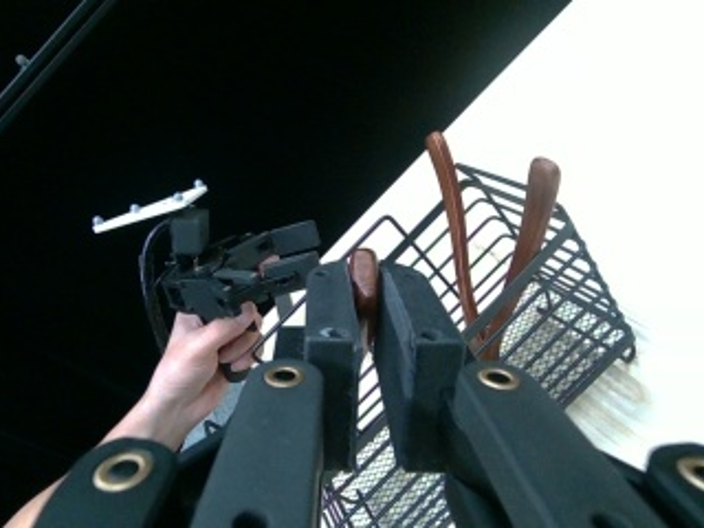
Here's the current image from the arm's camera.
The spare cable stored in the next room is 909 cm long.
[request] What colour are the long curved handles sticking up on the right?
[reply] Reddish brown
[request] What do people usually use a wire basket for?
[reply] It is used for holding or carrying things.
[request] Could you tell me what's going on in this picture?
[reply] A black gripper is closed around a brown object above a wire basket with wooden-looking handles in it, while a hand on the left holds another black gripper device.
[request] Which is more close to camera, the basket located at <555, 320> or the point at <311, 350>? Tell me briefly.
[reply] The point at <311, 350> is nearer.
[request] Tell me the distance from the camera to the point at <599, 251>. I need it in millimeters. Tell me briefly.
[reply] The camera is 350 mm from the point at <599, 251>.
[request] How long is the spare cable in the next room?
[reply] The spare cable is 909 cm long.
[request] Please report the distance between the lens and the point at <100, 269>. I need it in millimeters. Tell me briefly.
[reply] It's 1031 mm away.
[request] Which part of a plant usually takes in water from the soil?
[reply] The roots
